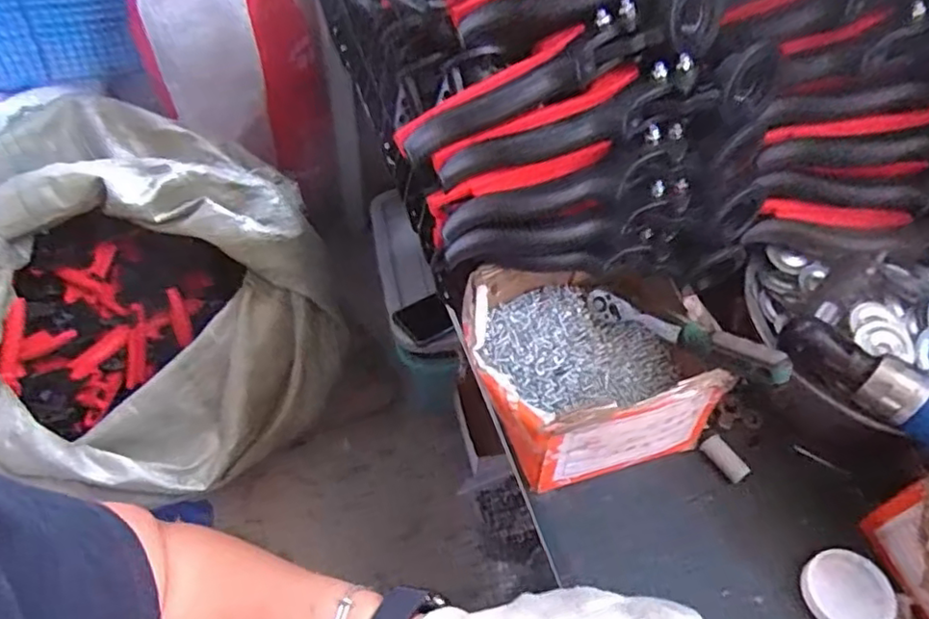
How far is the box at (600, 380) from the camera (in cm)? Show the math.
Edges: (477, 380), (737, 380)
True size parallel to the image plane ≈ 18.5 cm
Size in pixels = 737 − 477 = 260 px
Focal length ≈ 620 px
Depth = focal length × true size ÷ size in pixels = 620 × 18.5 ÷ 260 = 44.1 cm
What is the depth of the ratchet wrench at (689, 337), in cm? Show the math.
Edges: (586, 297), (791, 375)
True size parallel to the image plane ≈ 15.1 cm
Size in pixels = √((791 − 586)² + (375 − 297)²) = 219 px
Depth = focal length × true size ÷ size in pixels = 620 × 15.1 ÷ 219 = 42.7 cm
